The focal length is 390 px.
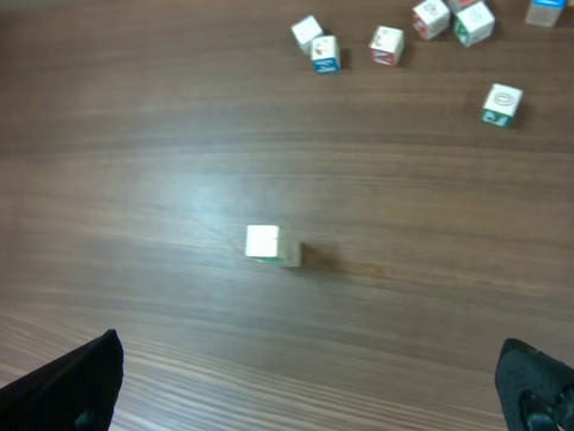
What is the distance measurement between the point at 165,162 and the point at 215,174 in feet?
0.28

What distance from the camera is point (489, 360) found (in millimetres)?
377

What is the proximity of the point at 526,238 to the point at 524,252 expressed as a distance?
0.01m

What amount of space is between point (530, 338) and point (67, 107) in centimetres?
71.5

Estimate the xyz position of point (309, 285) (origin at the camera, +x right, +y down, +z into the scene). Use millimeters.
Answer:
(26, 81, 452)

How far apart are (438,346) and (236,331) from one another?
23.0 cm

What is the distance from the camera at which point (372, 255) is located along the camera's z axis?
1.430 ft

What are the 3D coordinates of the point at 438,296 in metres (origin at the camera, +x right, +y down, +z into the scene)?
(0.162, 0.086, 0.405)

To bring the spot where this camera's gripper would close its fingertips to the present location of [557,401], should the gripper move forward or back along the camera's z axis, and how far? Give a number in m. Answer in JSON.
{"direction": "back", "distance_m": 0.025}

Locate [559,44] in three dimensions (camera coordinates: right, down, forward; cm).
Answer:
(31.0, -19.4, 41.9)

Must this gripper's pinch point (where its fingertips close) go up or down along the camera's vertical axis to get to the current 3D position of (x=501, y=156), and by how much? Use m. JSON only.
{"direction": "up", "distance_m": 0.100}

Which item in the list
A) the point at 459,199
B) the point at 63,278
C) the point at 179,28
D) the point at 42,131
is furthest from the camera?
the point at 42,131

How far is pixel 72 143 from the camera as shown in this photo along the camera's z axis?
2.028 ft

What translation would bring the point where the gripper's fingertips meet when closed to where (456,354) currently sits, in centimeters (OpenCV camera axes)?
(16.9, 10.9, 29.3)

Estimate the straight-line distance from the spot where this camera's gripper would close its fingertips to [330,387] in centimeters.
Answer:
36.2

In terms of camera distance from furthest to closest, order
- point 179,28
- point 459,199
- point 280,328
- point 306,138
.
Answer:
point 179,28 → point 306,138 → point 280,328 → point 459,199

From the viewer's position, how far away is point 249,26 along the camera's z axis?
560mm

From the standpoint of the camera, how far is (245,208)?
0.50 meters

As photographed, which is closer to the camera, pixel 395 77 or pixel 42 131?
pixel 395 77

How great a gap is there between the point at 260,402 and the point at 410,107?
1.270 ft

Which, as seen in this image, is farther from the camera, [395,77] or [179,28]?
[179,28]

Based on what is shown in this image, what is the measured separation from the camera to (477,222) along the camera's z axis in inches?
16.05

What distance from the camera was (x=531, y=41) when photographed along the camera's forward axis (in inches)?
16.90

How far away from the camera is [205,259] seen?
50.1 cm

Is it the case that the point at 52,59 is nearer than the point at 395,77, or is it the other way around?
the point at 395,77

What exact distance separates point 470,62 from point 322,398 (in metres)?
0.42

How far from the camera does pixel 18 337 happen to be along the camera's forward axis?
56.8 cm
